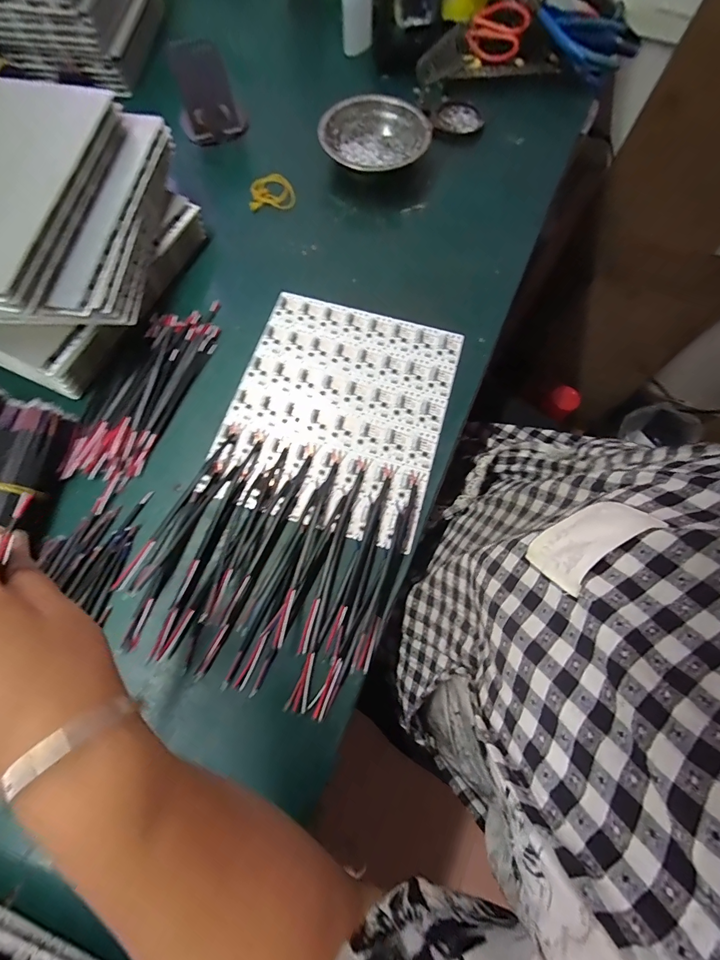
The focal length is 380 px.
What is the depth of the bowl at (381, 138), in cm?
46.5
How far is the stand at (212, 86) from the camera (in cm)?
45.6
